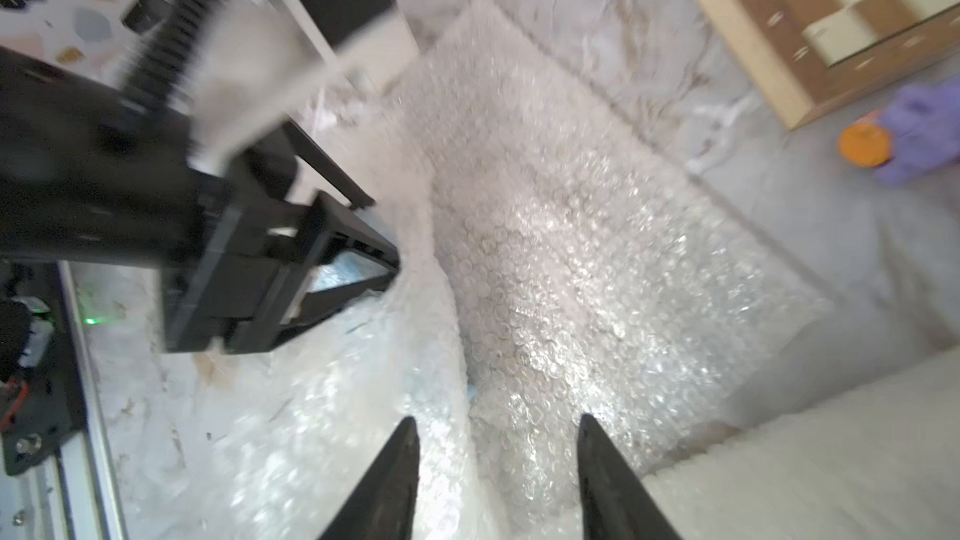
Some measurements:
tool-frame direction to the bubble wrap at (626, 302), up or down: Down
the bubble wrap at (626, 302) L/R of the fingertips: Right
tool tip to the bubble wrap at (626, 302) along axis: 4.6 in
